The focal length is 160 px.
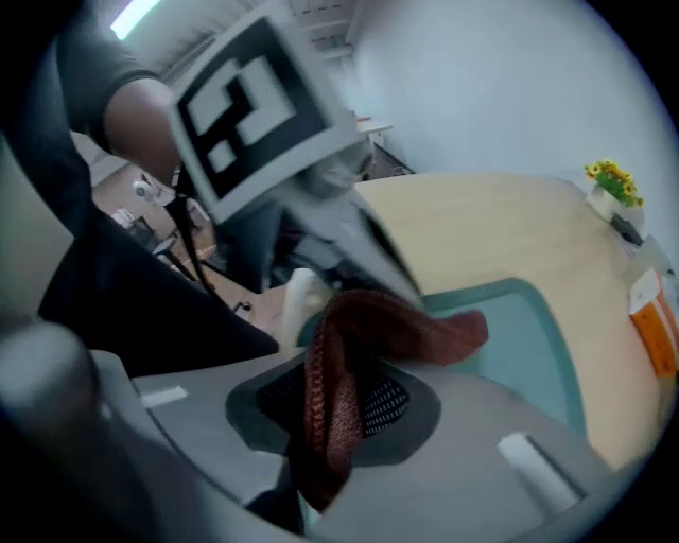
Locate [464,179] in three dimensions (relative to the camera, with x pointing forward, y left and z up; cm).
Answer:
(26.2, -26.7, 18.8)

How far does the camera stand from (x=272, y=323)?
3.800 feet

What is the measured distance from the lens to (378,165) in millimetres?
2279

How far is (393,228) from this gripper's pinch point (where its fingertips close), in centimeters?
17.3

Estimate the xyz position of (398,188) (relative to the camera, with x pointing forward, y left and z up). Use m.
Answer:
(0.281, -0.116, 0.155)

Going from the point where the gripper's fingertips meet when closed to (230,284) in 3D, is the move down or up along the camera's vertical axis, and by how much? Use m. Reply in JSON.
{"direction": "down", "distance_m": 0.137}

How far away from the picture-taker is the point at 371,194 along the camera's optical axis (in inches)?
11.20

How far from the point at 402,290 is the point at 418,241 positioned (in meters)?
0.10

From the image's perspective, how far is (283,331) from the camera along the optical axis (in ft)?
0.51

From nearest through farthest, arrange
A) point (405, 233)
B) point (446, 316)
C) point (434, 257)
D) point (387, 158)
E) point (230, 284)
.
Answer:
point (446, 316) < point (434, 257) < point (405, 233) < point (230, 284) < point (387, 158)

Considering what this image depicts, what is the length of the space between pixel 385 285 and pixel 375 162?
298.2 centimetres

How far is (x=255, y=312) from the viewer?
1.26 meters

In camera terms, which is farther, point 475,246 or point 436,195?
point 436,195

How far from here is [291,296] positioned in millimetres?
184

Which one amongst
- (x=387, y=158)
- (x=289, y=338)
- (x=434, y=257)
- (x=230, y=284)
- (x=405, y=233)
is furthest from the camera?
(x=387, y=158)

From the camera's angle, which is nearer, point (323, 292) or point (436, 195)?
point (323, 292)

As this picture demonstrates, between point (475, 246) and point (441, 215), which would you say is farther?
point (441, 215)

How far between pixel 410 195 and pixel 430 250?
136mm

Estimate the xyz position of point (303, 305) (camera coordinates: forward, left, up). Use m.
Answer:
(0.171, 0.039, -0.042)

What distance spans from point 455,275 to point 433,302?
5.2cm

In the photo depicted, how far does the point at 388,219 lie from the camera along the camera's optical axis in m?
0.23

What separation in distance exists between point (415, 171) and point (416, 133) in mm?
467

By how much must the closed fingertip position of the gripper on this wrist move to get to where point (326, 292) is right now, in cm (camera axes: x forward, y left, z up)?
(6.8, 0.7, 2.6)

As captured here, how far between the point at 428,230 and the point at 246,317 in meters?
1.48

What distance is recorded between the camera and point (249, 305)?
1.27m

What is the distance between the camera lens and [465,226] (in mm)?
186

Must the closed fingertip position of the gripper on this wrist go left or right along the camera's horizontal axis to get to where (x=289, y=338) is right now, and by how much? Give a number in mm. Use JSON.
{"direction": "left", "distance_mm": 43}
